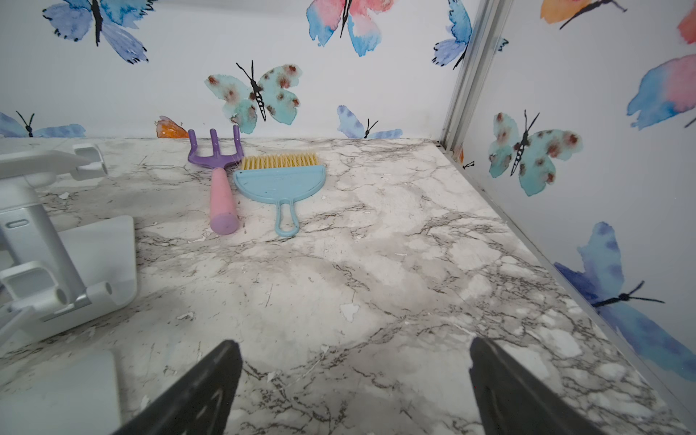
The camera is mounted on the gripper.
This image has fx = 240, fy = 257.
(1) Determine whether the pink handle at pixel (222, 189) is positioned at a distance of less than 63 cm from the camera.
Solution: Yes
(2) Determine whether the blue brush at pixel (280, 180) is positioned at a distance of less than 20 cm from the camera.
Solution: No
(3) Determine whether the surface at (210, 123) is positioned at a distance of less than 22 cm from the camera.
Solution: No
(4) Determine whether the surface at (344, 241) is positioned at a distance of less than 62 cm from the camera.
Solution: Yes
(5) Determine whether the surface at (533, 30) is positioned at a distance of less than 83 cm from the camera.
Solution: Yes
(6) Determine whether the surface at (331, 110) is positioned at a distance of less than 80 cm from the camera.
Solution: Yes
